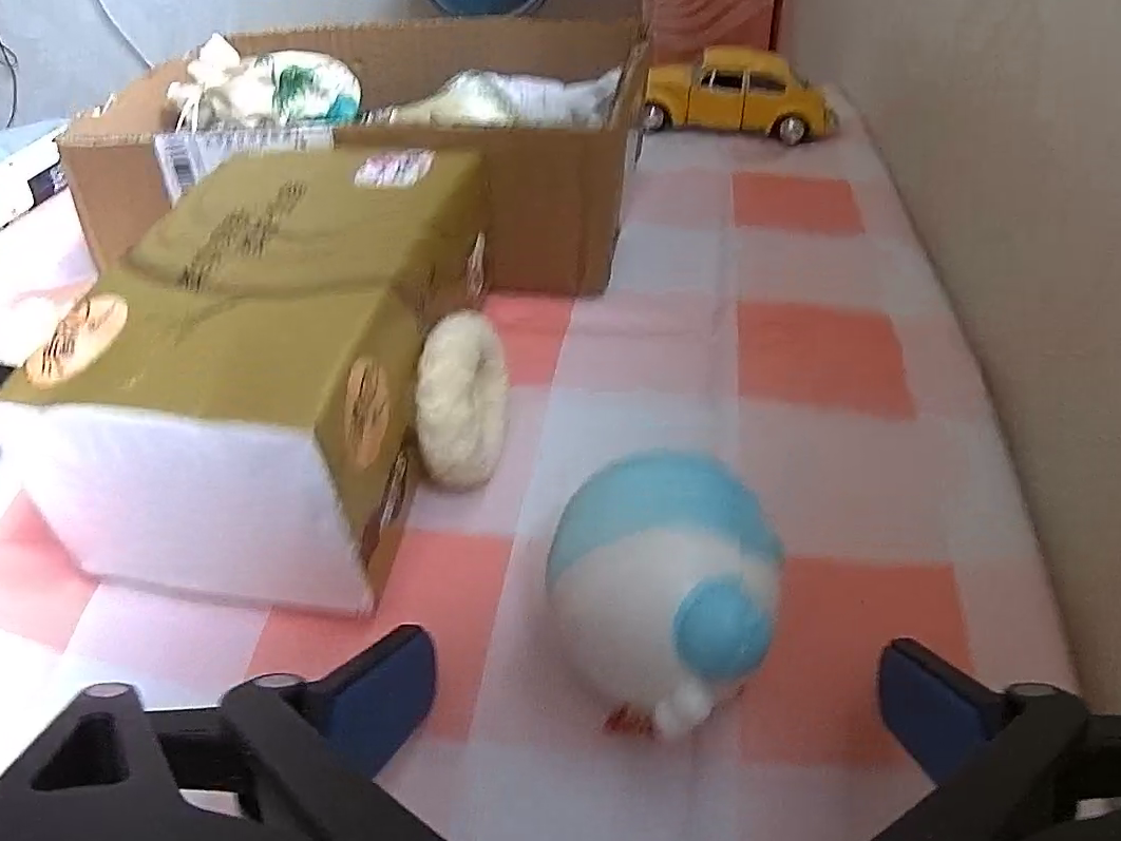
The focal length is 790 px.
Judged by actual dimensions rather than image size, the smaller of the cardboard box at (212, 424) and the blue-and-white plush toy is the blue-and-white plush toy.
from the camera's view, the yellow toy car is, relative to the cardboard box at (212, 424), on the right.
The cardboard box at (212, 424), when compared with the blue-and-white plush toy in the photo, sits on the left.
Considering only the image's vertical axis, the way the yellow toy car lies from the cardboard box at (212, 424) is up.
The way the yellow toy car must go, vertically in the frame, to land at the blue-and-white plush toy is down.
